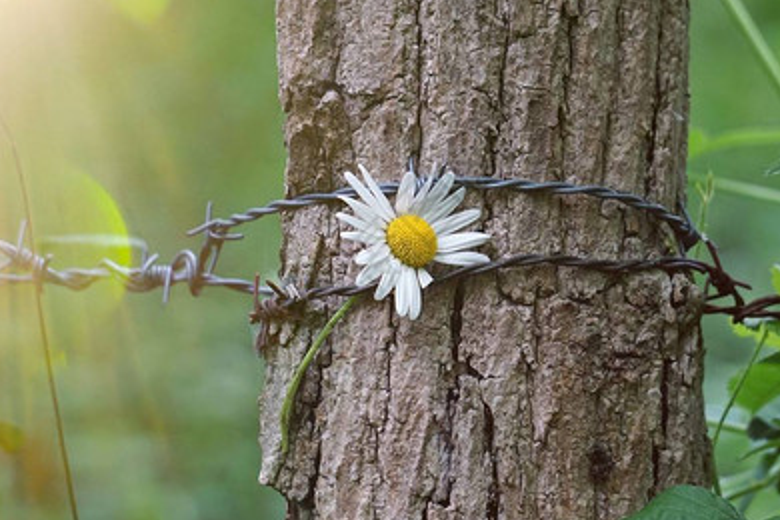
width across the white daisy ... 1.8 inches
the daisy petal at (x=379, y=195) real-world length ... 0.8 inches
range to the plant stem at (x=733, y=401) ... 22.5 inches
